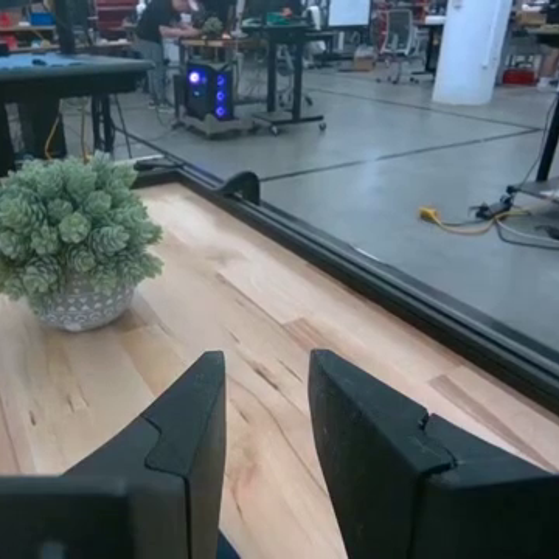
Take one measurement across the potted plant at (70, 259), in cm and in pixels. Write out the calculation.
Physical span ≈ 13.9 cm
Edges: (28, 164), (100, 325)
Span in pixels = √((100 − 28)² + (325 − 164)²) = 176 px
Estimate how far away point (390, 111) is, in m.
4.926
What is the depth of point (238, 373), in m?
0.380
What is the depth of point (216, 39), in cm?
412.3
